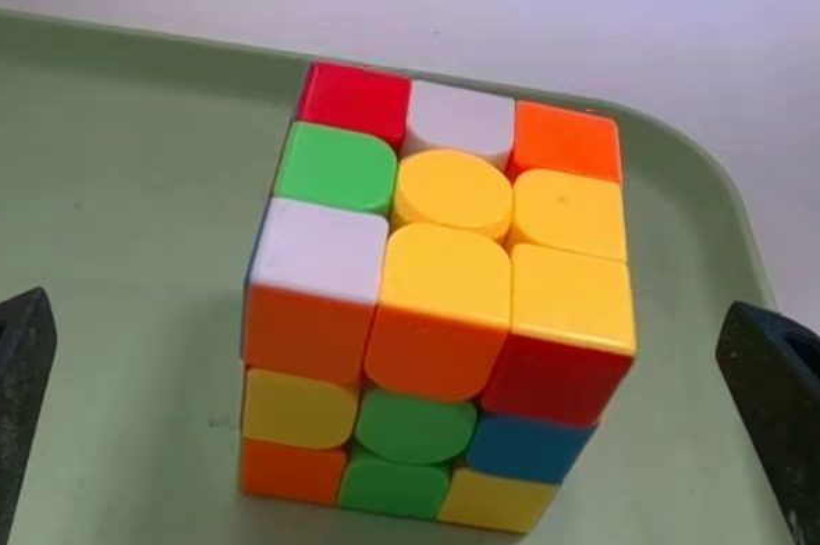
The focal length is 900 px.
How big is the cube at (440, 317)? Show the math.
Physical span: about 7.6 cm
Edges: (410, 517), (474, 92)
Span in pixels = sqrt((474 - 410)^2 + (517 - 92)^2) = 430 px
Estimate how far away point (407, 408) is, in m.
0.140
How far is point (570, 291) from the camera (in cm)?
13.0
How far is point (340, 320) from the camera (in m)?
0.127
